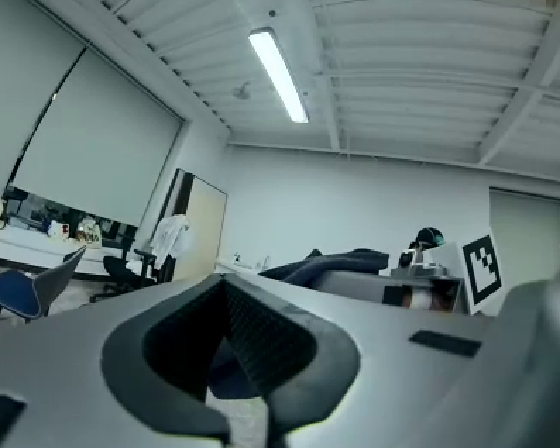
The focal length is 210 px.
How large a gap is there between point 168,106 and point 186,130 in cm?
46.3

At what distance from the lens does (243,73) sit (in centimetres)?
203.1

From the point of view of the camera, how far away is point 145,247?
8.434 ft

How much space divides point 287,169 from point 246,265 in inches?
63.85

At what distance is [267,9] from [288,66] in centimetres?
53.2

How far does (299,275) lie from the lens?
0.667 ft

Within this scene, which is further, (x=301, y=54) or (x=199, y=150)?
(x=199, y=150)

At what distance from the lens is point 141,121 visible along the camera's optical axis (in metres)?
2.169

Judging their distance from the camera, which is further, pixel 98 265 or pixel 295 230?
pixel 295 230

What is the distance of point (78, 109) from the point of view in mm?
1380

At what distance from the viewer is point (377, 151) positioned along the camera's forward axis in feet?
9.295

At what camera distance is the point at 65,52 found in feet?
3.215

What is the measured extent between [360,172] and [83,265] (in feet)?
12.603

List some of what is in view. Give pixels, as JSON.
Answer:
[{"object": "chair", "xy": [28, 292]}]

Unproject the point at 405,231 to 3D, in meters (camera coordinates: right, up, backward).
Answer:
(1.665, -0.153, -2.835)

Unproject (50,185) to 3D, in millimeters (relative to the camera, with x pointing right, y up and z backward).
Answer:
(-2354, 267, -1380)

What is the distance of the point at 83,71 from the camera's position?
1.253m

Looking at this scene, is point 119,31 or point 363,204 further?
point 363,204
